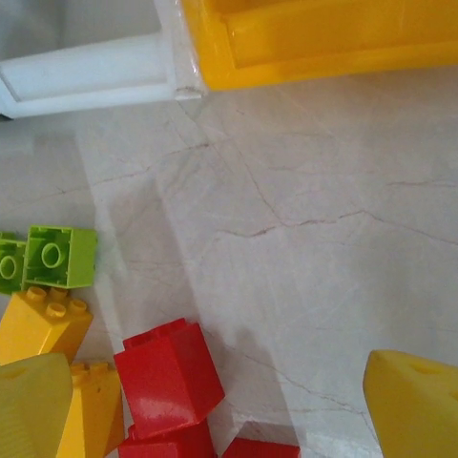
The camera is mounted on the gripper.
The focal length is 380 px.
### In a mirrored, selfie-style preview of this shot, which way from the red lego at column 169, row 375 is the yellow brick at column 96, row 405: left or right?
Right.

### If this image were displayed normally, would the yellow brick at column 96, row 405 show up on the right or left half?
Left.

